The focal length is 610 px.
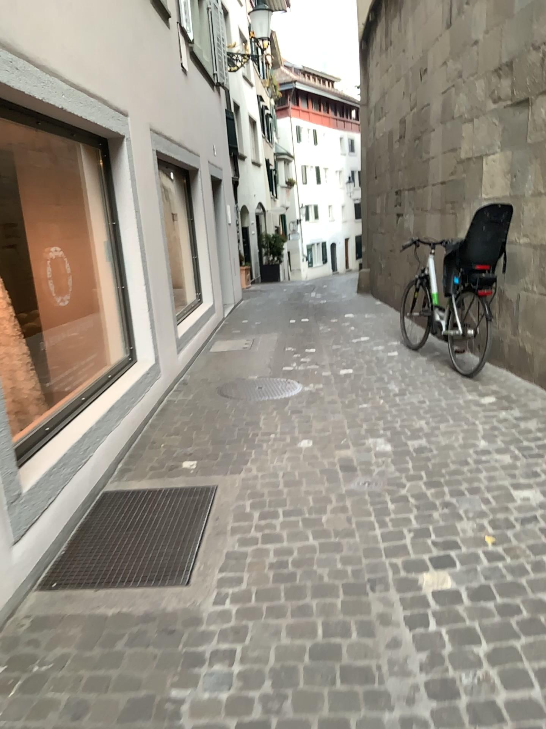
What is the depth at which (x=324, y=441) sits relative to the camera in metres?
3.93

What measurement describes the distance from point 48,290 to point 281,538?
1890 millimetres

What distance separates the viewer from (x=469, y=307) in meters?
4.85

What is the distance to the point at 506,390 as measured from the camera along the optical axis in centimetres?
448

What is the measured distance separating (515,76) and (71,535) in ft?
14.3

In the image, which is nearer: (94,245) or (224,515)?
(224,515)

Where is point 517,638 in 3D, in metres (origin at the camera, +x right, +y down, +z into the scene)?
(0.81, 0.91, 2.04)

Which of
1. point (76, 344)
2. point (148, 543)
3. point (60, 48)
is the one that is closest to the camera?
point (148, 543)

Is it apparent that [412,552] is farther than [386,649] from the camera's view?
Yes

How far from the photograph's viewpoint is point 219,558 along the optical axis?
267 centimetres

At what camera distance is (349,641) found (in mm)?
2102

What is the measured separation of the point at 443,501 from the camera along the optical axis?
9.70 feet

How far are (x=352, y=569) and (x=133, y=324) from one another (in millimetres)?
2973

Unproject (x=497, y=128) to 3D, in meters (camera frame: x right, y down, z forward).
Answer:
(1.78, -1.87, 4.89)

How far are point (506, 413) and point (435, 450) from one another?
0.75 metres

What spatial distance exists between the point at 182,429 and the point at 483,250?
8.51 ft

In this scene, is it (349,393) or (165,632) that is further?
(349,393)

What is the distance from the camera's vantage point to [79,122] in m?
3.62

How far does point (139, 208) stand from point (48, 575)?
2.89 metres

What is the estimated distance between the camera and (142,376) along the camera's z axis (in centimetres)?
461

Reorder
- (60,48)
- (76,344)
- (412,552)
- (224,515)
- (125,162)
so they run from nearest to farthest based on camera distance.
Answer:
(412,552), (224,515), (60,48), (76,344), (125,162)

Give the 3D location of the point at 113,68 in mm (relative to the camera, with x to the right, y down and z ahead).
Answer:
(-1120, -2051, 4277)

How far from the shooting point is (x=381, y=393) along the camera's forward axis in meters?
4.80
